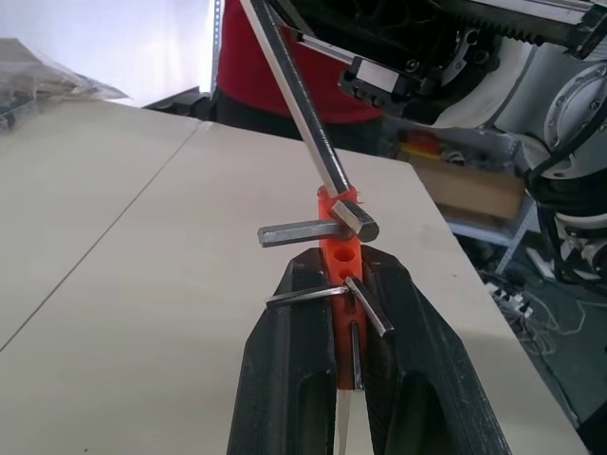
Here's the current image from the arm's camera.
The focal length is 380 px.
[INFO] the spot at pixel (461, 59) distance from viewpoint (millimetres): 133
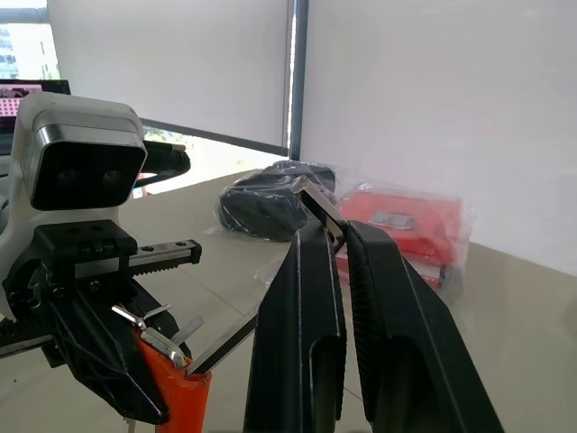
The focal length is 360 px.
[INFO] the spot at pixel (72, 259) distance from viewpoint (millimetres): 148
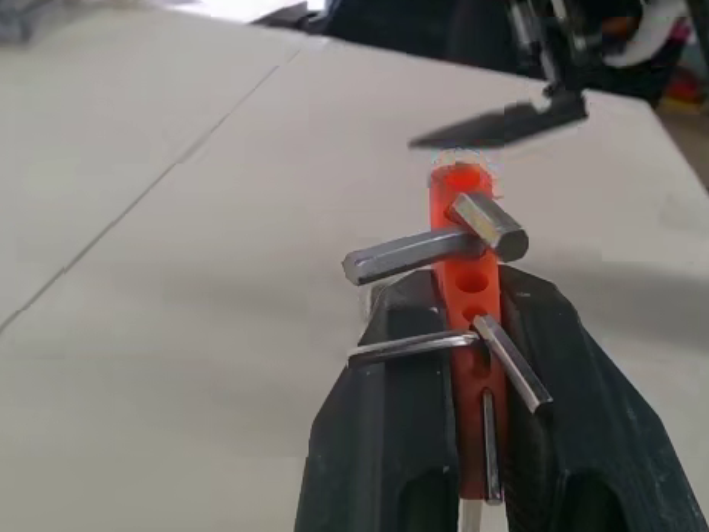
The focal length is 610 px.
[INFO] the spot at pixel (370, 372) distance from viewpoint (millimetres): 69
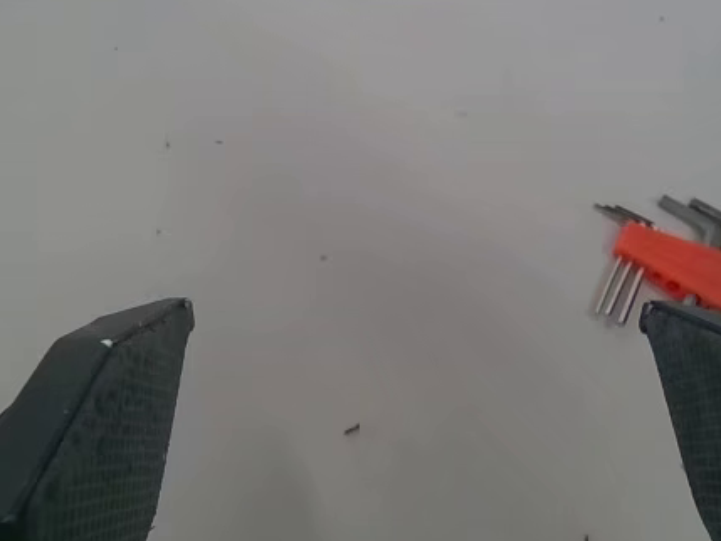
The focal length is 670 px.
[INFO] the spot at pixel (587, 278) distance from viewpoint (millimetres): 204
